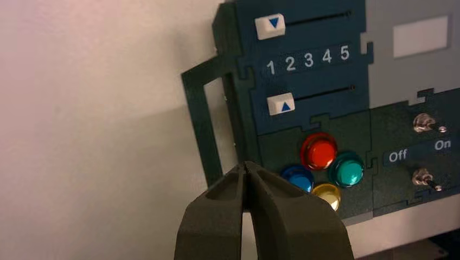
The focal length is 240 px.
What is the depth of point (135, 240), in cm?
28.4
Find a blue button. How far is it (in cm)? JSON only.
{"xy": [296, 177], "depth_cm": 19.5}
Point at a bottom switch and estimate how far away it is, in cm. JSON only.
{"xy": [424, 179], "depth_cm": 21.9}
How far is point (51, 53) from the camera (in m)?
0.226
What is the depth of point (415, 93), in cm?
20.4
